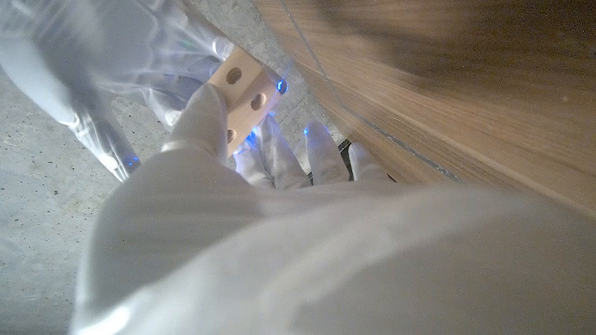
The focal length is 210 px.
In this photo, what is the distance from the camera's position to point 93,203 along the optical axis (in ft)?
2.13

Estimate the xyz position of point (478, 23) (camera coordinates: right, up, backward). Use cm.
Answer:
(10.6, 7.9, -12.0)

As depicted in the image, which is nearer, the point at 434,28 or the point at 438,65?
the point at 434,28

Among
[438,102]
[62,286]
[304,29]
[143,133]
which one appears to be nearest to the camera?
[438,102]

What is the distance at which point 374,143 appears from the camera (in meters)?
0.49

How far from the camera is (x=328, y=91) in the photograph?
1.654ft

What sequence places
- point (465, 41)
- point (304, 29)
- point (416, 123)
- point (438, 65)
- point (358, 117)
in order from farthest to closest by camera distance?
point (358, 117) > point (304, 29) > point (416, 123) > point (438, 65) > point (465, 41)

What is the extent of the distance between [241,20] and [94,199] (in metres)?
0.66

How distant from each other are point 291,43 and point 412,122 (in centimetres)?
33.6

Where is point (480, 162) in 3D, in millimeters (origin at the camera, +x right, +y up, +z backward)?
(185, 9, -207)

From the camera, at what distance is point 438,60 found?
6.37 inches

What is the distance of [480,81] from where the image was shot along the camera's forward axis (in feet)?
0.47

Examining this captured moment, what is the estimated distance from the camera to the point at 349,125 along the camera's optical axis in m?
0.57

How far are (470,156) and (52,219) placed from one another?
3.319 ft

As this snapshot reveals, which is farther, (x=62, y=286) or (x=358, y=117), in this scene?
(x=62, y=286)

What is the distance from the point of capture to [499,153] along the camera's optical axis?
0.18 m

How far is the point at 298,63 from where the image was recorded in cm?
56.7

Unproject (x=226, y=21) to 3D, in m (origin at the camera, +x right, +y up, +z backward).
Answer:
(-0.172, 0.357, -0.537)

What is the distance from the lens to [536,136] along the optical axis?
0.453 ft

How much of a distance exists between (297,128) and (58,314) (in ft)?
3.83

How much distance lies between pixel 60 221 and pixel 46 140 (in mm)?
265

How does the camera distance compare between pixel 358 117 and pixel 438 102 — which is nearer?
pixel 438 102

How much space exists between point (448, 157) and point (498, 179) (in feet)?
0.19
